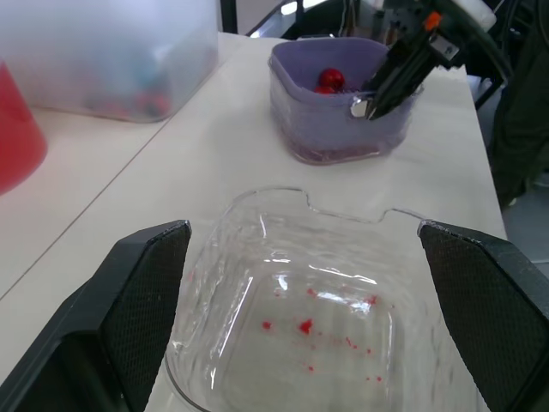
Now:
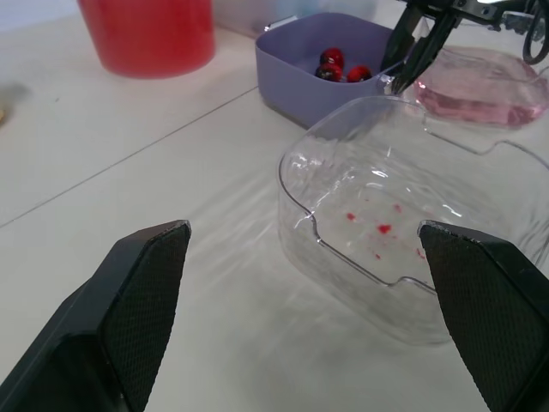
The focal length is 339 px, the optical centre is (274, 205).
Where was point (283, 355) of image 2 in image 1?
out of view
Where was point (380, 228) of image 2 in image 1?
[302, 327]
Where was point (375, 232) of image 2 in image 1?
[298, 335]
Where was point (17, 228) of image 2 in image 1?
out of view
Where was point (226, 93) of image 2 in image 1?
[76, 201]
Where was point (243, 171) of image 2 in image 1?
hidden
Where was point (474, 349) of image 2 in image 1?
on the gripper
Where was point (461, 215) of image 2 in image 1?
[373, 277]
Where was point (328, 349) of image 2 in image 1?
out of view
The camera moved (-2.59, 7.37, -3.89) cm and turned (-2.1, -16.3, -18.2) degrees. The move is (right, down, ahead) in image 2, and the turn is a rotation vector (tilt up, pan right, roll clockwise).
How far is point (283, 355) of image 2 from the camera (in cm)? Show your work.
In image 1: out of view, so can't triangulate
Depth ≈ 20.4 cm
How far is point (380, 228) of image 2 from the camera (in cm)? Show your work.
In image 1: (302, 327)
Lens distortion: small
Without the rotation = (302, 327) rotated by (2.1, 16.3, 18.2) degrees = (361, 337)
Disparity in y = 337 - 228 = 109 px
Pixels from centre = 337 - 205 = 132 px
Depth = (focal length · move down - pixels from centre · move ahead) / disparity = (339 · 7.37 - 132 · (-3.89)) / 109 = (2498.43 - (-513.48)) / 109 = 3011.91 / 109 = 27.6 cm
